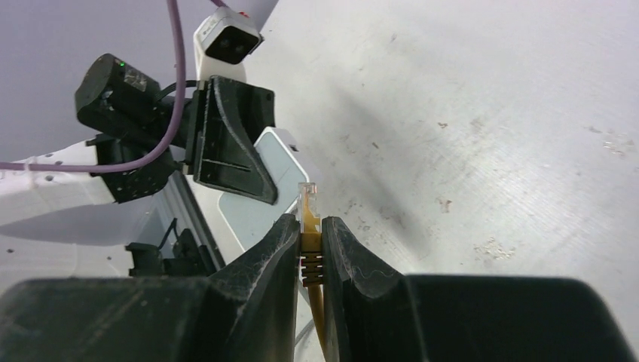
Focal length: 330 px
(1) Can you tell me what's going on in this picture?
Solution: A close-up view from a robot's wrist shows dark gripper fingers around a slim yellowish item above a scuffed pale surface, with another black and white robot arm on the left.
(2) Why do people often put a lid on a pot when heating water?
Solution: A lid keeps the heat in, so the water boils sooner.
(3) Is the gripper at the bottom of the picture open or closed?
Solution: Mostly closed, around a slim item
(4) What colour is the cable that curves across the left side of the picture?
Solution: The cable is purple.
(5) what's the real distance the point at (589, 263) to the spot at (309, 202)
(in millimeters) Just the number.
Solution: 289
